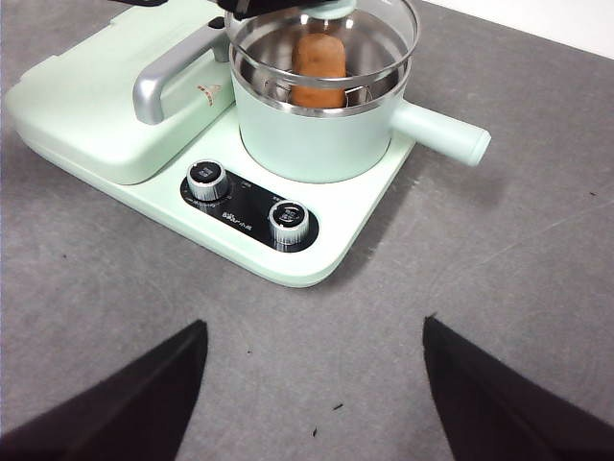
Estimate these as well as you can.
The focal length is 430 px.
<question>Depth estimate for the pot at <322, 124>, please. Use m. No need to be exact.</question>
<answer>about 0.34 m</answer>
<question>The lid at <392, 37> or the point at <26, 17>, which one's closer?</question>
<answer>the lid at <392, 37></answer>
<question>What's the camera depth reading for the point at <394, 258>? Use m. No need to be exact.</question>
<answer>about 0.42 m</answer>
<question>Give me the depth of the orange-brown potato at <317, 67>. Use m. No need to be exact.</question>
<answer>about 0.37 m</answer>
